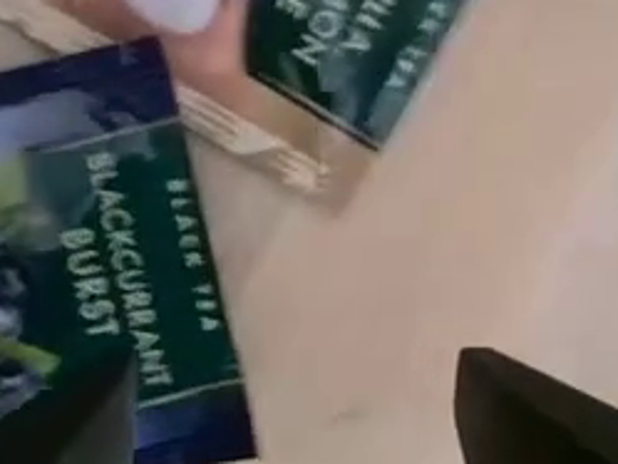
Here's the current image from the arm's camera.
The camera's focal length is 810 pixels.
Looking at the spot at (584,214) and the spot at (537,400), the one further back is the spot at (584,214).
The Euclidean distance from the spot at (222,383) to the spot at (254,60) measures 53 mm.
In this image, the depth of the spot at (254,60) is roughly 132 mm.
The distance between the lens and the spot at (294,336) is 138 mm.
